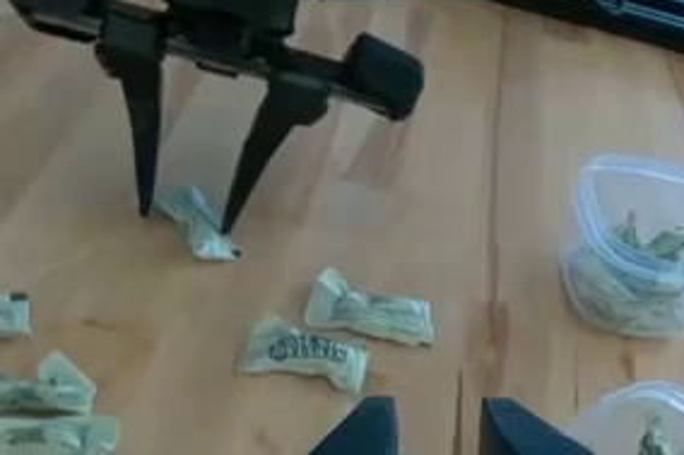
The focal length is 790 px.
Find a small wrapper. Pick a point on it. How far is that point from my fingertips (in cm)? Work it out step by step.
Where the fingertips would meet: at (456, 440), depth ~ 10.9 cm
Small wrapper: at (393, 318), depth ~ 36.2 cm
Ahead = object depth - fingertip depth = 36.2 - 10.9 = 25.3 cm
Right of the fingertips ~ -0.4 cm
Down from the fingertips ~ -1.3 cm
Distance = sqrt(ahead**2 + right**2 + down**2) = sqrt(25.3**2 + (-0.4)**2 + (-1.3)**2) = 25.3 cm
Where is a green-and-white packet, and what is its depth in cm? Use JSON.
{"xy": [66, 444], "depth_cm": 28.2}
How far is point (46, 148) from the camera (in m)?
0.404
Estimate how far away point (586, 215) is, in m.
0.373
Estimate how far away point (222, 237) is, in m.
0.383
